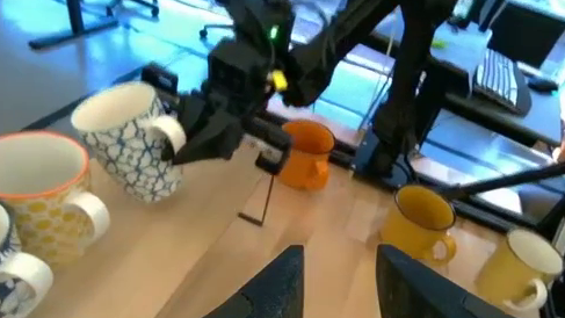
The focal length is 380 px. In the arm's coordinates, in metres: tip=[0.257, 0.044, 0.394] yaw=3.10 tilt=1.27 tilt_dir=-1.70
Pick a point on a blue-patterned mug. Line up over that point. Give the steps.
Blue-patterned mug: at (129, 141)
Going straight down, the gripper lands: below the image
Gap right in the image: about -0.145 m
Gap up in the image: about 0.233 m
Image right, in the arm's axes = (cos(yaw), sin(yaw)) = (cos(3.10), sin(3.10)) = (-0.999, 0.042)
Image up, in the arm's axes = (-sin(yaw), cos(yaw)) = (-0.042, -0.999)
Move = gap right * image right + gap up * image up = -0.145 * (-0.999, 0.042) + 0.233 * (-0.042, -0.999) = (0.135, -0.239) m
Goal = tip + move = (0.257, 0.044) + (0.135, -0.239) = (0.392, -0.195) m
Distance to move = sqrt(0.135^2 + (-0.239)^2) = 0.274 m
Lined up already (within 0.02 m)? 0.274 >= 0.02, so no
